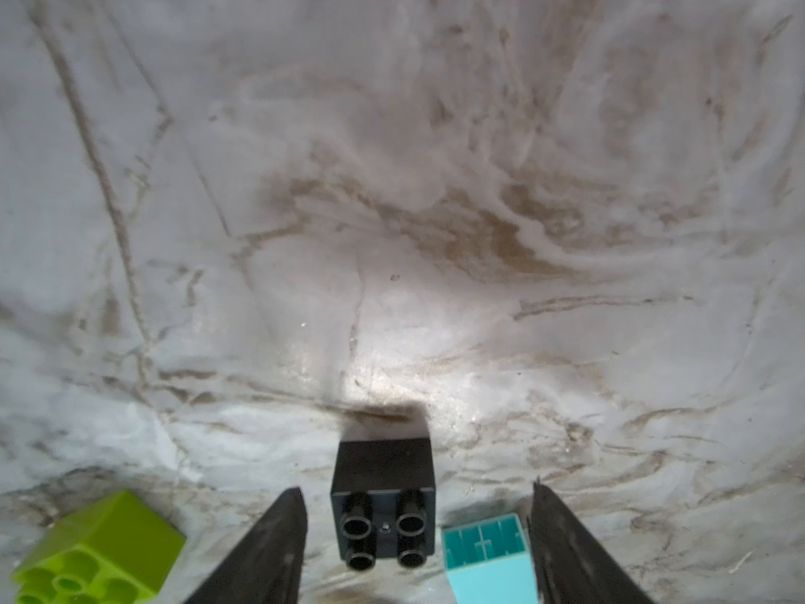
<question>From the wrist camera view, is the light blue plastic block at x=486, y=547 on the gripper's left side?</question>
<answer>No.</answer>
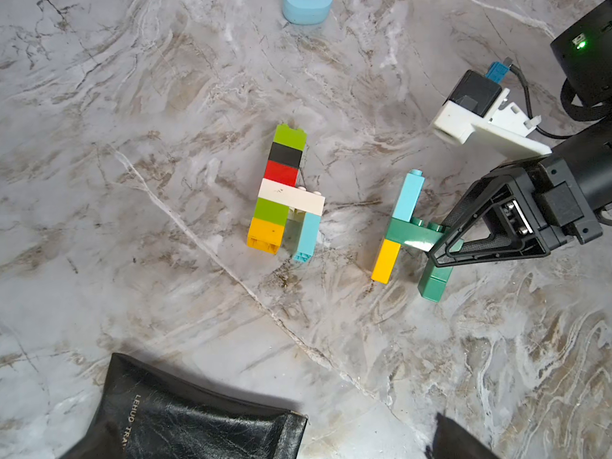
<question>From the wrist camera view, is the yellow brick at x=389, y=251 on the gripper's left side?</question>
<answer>No.</answer>
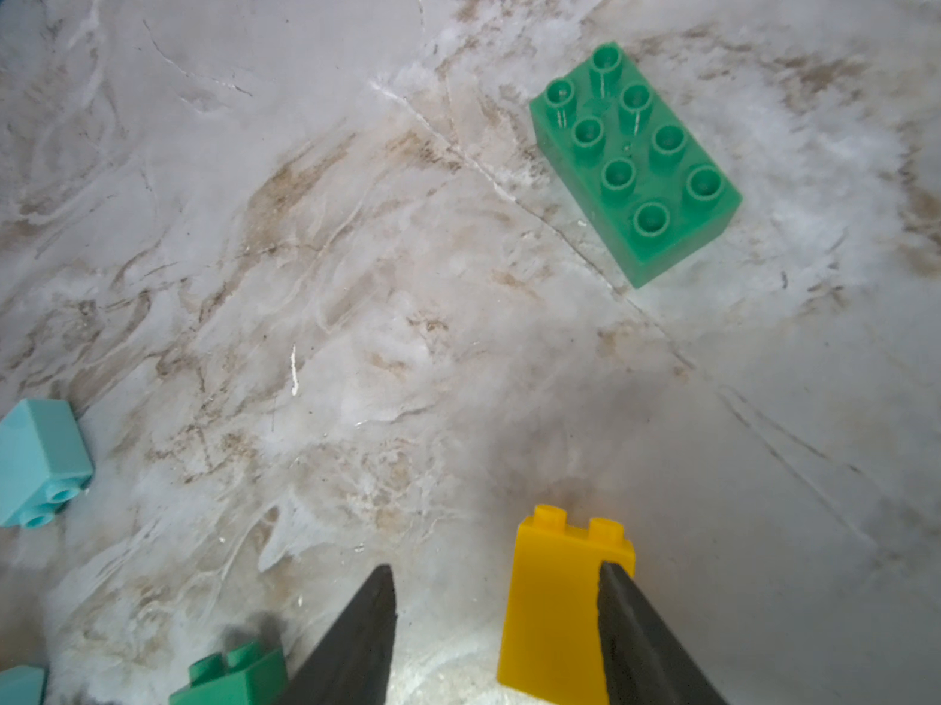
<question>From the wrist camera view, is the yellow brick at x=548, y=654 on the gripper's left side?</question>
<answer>No.</answer>
